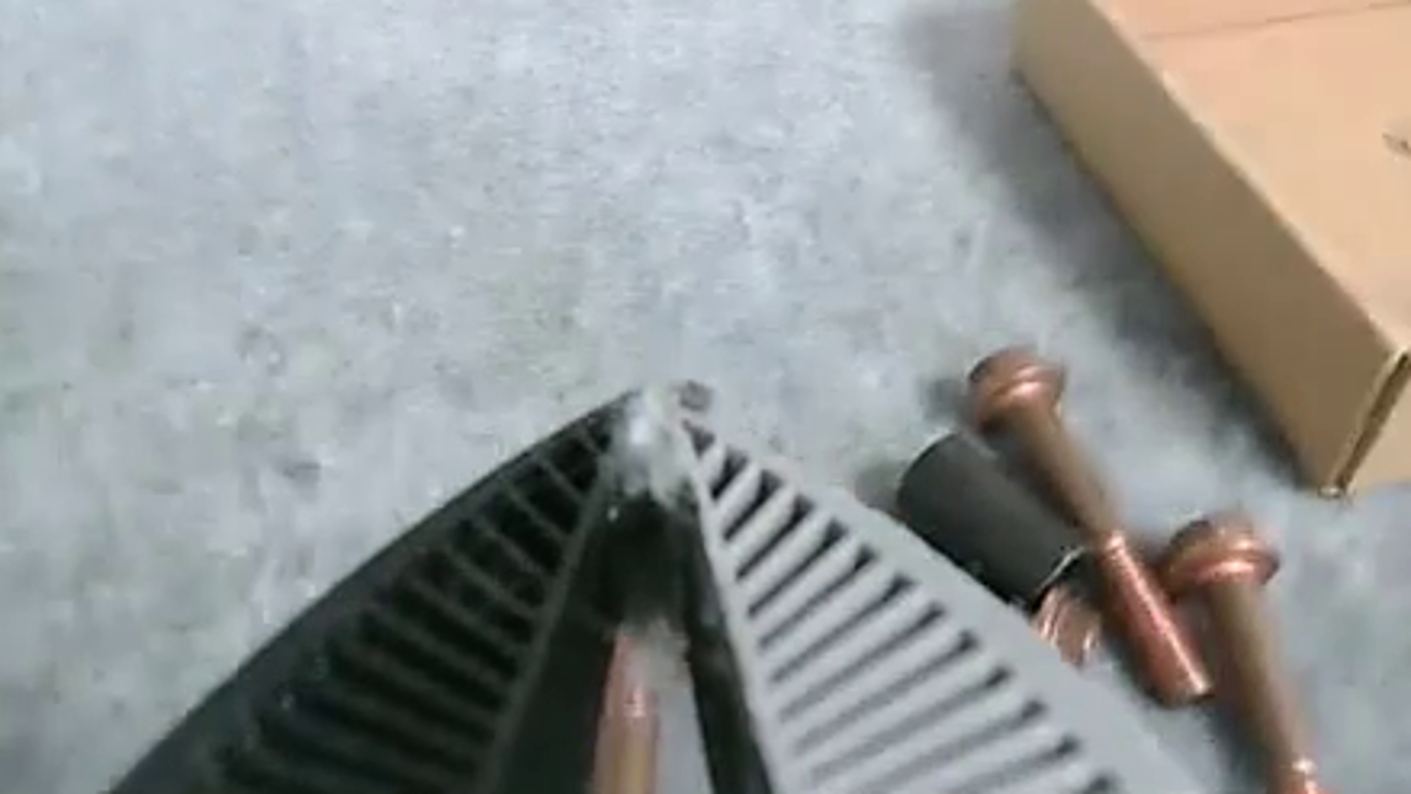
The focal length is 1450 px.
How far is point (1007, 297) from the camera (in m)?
0.31
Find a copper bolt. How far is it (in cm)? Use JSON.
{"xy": [1017, 387], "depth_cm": 27.5}
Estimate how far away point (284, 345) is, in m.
0.29
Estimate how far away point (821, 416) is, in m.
0.28
